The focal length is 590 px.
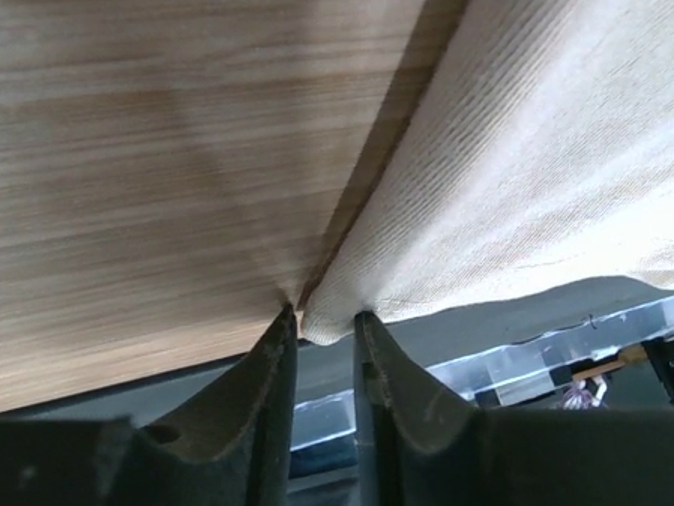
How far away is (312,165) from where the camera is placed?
0.081 meters

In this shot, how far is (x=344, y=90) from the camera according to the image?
67 millimetres

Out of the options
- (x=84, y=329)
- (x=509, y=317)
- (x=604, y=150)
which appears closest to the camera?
(x=604, y=150)

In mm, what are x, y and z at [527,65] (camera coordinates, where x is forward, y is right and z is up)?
(61, 20, 20)

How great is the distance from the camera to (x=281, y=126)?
0.070m

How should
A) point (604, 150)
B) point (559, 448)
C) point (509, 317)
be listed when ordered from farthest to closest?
point (509, 317), point (604, 150), point (559, 448)

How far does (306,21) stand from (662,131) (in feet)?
0.206

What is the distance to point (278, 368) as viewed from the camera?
10.2 centimetres

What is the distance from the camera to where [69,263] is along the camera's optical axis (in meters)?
0.087

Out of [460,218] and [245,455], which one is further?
[460,218]

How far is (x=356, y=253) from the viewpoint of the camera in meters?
0.110

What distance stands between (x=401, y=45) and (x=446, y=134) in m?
0.015

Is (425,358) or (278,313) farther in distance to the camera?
(425,358)

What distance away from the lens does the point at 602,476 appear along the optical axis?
0.105ft

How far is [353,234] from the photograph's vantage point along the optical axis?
4.16 inches

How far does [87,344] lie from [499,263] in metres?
0.092

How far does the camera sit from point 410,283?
0.128 m

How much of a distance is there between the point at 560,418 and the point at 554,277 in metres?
0.133

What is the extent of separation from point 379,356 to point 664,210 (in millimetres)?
75

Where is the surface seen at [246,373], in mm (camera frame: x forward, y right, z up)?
(97, -15, -20)

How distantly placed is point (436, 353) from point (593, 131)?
202 mm

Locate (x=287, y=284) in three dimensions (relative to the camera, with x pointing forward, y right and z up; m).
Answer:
(0.128, -0.011, -0.007)

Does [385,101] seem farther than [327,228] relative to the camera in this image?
No
